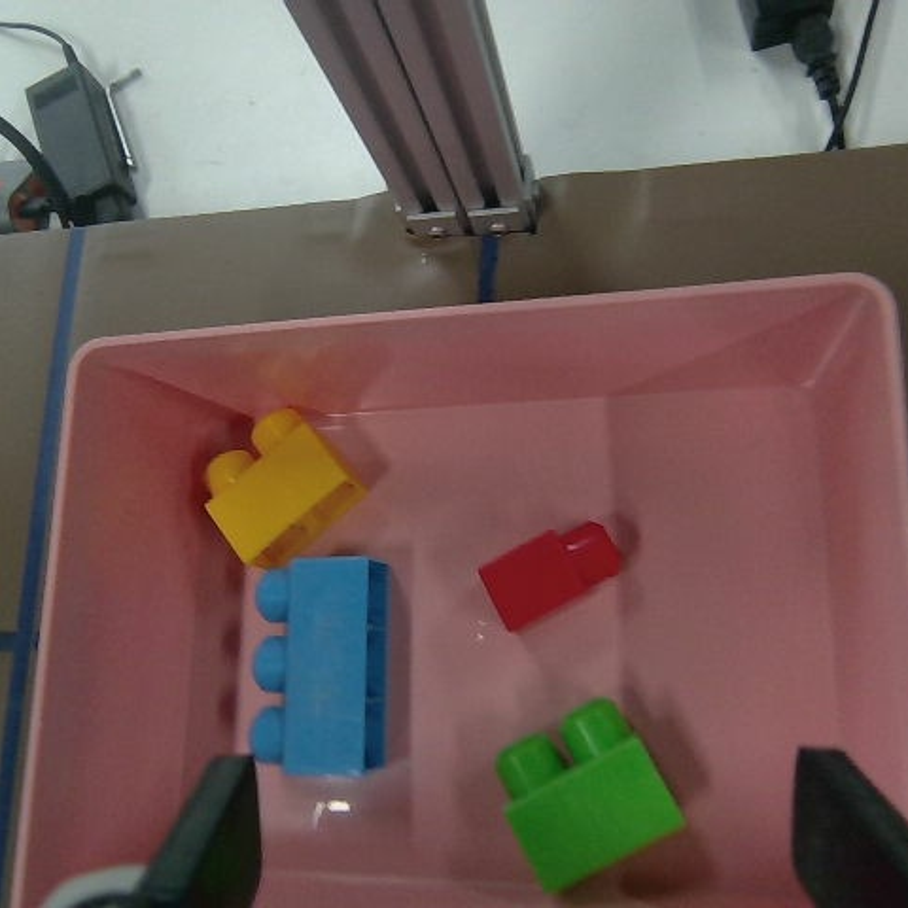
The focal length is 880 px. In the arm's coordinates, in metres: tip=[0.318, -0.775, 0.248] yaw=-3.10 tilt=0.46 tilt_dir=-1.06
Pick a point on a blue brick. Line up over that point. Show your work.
Blue brick: pixel (328, 666)
Spot straight below the gripper: (605, 741)
Error right in the picture ≈ -0.118 m
Error up in the picture ≈ 0.034 m
Picture right, in the arm's axes = (cos(yaw), sin(yaw)) = (cos(-3.10), sin(-3.10)) = (-0.999, -0.042)
Picture up, in the arm's axes = (-sin(yaw), cos(yaw)) = (0.042, -0.999)
Move = error right · picture right + error up · picture up = -0.118 · (-0.999, -0.042) + 0.034 · (0.042, -0.999) = (0.119, -0.029) m
Target = tip + move = (0.318, -0.775) + (0.119, -0.029) = (0.437, -0.804) m
Distance to move = √(0.119² + (-0.029)²) = 0.122 m
Already lined up (within 0.02 m)? 0.122 ≥ 0.02, so no
